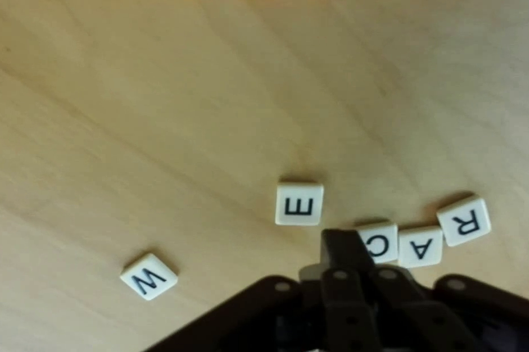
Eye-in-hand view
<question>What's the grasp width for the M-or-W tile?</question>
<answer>about 19 millimeters</answer>
